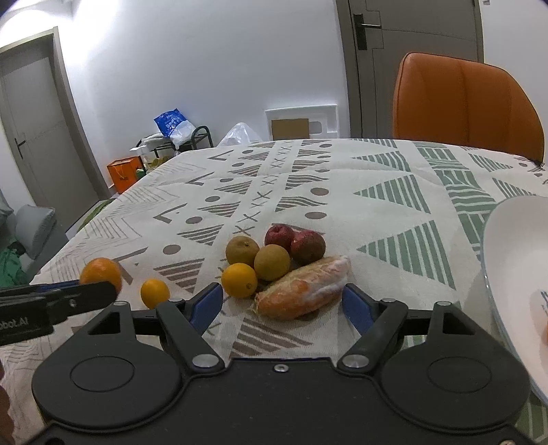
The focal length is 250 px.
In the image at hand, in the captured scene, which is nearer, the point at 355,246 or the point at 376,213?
the point at 355,246

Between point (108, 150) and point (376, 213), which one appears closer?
point (376, 213)

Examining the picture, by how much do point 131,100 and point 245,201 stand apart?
2.188 meters

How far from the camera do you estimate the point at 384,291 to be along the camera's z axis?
0.157 m

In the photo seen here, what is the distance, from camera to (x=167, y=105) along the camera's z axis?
1.715 metres

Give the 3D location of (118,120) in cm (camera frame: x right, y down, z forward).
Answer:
(-152.3, -98.4, 188.2)

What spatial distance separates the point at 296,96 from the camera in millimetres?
1469

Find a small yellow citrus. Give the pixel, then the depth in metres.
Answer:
(155, 293), 0.168 metres

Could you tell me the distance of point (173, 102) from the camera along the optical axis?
168.4 cm

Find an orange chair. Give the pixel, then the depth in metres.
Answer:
(466, 99), 0.475 metres

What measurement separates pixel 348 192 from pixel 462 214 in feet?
0.396

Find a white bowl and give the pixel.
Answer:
[514, 246]

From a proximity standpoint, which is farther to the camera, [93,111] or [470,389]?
[93,111]

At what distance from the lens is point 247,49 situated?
133.6 cm

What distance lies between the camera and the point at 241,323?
0.526 feet

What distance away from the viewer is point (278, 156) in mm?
366

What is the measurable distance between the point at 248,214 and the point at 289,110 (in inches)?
57.21

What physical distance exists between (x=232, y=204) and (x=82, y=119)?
2.690 m

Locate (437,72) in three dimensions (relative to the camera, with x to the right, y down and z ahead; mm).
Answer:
(386, -382, 460)

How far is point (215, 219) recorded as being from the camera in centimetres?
25.6
